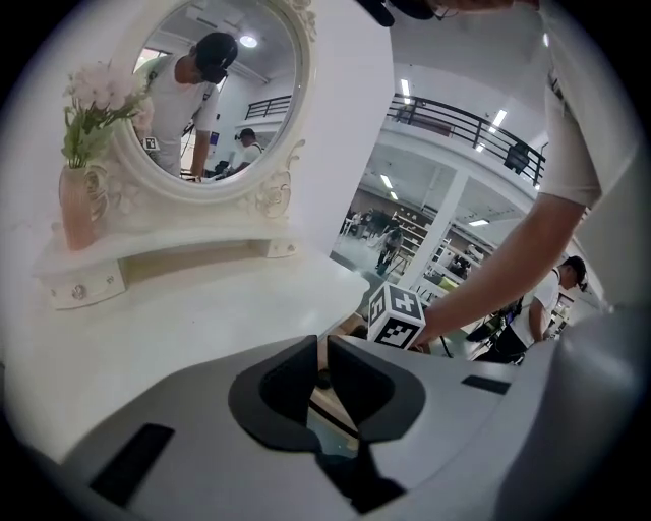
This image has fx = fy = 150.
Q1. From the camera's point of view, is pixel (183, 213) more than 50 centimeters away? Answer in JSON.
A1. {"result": false}

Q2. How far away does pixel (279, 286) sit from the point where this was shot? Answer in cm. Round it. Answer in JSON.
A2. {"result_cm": 40}

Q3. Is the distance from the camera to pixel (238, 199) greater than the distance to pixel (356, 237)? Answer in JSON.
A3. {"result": false}

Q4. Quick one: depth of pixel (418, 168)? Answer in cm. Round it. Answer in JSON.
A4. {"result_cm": 270}

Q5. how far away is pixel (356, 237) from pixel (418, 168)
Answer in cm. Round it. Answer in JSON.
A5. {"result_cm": 247}

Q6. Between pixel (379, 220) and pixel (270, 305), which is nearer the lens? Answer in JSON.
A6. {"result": "pixel (270, 305)"}

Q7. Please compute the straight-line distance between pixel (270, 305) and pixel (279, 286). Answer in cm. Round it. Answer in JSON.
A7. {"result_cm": 8}

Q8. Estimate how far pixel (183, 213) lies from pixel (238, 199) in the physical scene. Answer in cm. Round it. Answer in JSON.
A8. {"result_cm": 16}

